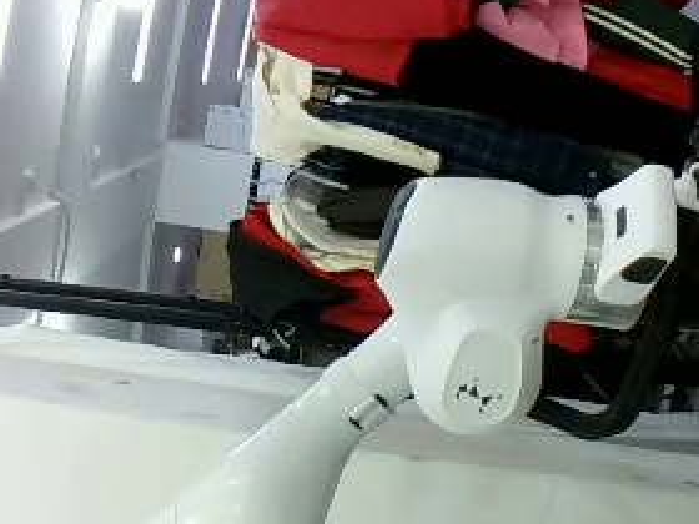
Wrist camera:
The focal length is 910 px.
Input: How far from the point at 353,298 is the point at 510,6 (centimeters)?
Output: 71.1
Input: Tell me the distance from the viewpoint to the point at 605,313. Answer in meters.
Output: 0.590
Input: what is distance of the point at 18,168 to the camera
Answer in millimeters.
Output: 3438
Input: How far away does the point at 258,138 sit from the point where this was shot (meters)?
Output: 1.988
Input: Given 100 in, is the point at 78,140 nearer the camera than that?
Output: no
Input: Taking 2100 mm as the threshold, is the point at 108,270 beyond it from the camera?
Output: yes
